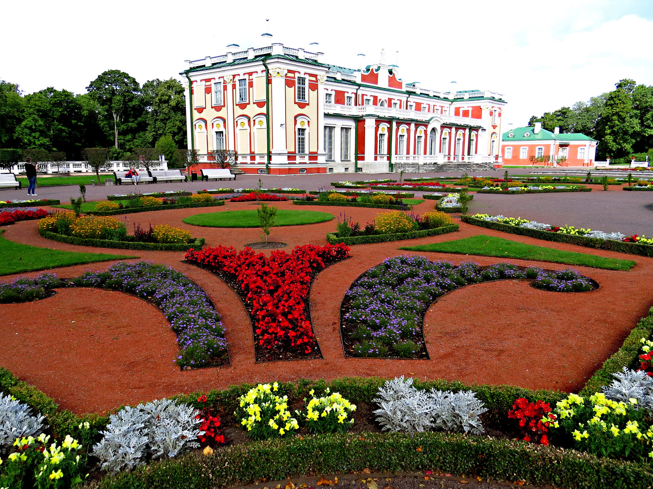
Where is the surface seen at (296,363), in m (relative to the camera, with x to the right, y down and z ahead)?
(-0.33, 1.34, 4.98)

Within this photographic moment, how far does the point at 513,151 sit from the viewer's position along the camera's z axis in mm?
66692

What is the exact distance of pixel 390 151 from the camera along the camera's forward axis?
44.7 m

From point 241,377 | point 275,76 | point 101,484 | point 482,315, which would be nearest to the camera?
point 101,484

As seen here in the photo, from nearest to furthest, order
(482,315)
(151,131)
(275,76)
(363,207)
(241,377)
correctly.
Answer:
1. (241,377)
2. (482,315)
3. (363,207)
4. (275,76)
5. (151,131)

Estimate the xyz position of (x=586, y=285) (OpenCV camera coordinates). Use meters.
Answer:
(4.33, 0.68, 7.40)

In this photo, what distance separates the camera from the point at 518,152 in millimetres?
66253

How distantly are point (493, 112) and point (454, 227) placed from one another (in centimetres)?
5375

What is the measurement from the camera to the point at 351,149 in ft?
141

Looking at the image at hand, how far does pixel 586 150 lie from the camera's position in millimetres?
62643

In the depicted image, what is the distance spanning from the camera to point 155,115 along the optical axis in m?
50.0

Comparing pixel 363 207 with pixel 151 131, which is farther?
pixel 151 131

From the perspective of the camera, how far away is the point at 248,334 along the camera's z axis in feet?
18.8

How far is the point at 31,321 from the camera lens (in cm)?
607

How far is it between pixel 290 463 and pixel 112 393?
84.3 inches

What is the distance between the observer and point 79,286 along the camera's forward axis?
7563 millimetres

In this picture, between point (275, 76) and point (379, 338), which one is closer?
point (379, 338)

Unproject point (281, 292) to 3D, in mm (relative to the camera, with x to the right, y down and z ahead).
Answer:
(-650, 690, 6408)

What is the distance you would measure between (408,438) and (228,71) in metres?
39.5

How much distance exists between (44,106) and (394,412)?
49.5 meters

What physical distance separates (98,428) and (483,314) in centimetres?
498

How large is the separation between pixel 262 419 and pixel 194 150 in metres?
37.3

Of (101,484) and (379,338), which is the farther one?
(379,338)
